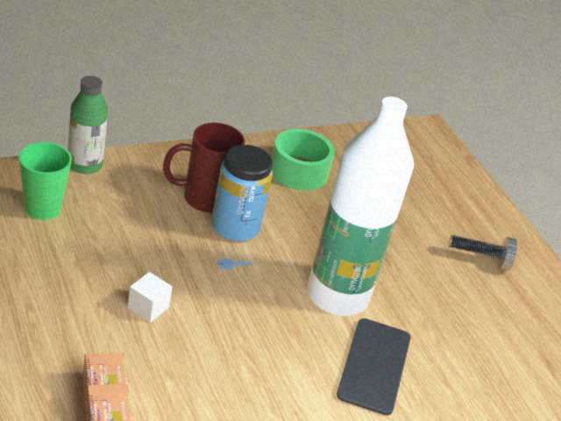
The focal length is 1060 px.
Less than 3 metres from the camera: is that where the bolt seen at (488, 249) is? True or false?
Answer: True
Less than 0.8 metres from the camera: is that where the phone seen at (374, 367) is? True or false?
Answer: False
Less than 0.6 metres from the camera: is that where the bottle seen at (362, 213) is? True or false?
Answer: False
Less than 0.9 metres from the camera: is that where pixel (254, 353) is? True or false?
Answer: False
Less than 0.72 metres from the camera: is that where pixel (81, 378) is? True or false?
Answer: False
